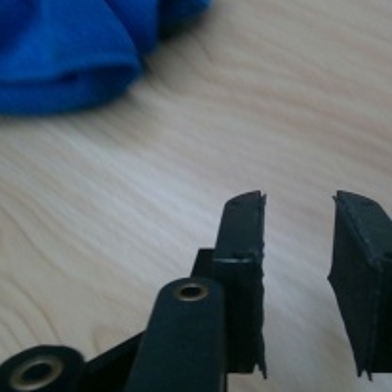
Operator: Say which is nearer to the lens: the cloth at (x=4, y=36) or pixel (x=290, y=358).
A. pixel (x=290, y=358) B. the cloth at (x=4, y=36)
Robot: A
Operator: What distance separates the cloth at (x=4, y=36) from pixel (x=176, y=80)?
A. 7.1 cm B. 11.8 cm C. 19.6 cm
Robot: A
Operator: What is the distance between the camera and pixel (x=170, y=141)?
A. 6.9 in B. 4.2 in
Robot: A
